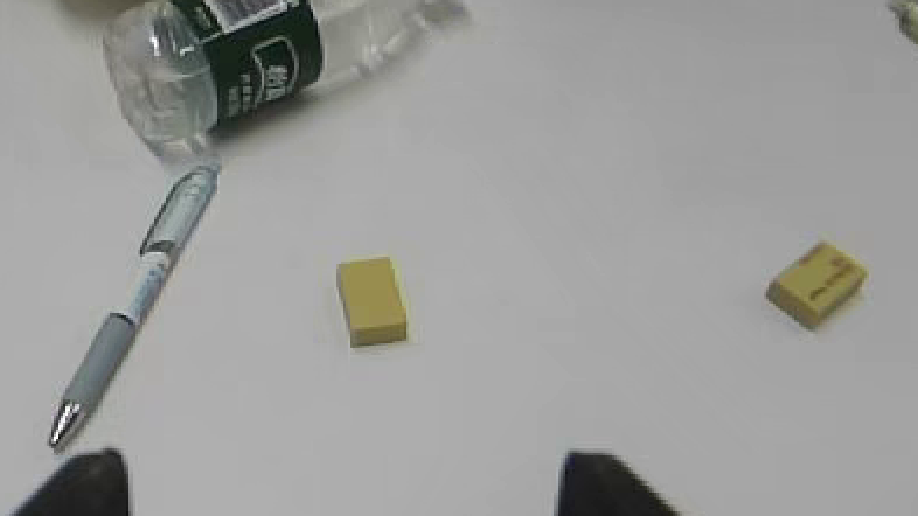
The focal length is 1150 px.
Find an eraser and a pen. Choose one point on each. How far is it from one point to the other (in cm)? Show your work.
Eraser: at (823, 279), depth ≈ 43.7 cm
Pen: at (185, 204), depth ≈ 47.3 cm
Offset in the image plane ≈ 24.7 cm
Depth offset = 47.3 − 43.7 = 3.6 cm
Total distance = √(offset in the image plane² + depth offset²) = √(24.7² + 3.6²) = 25.0 cm
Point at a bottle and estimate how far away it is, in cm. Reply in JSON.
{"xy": [202, 57], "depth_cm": 46.5}
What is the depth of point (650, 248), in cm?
46.2
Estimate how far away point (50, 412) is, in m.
0.408
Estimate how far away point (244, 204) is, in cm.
47.7
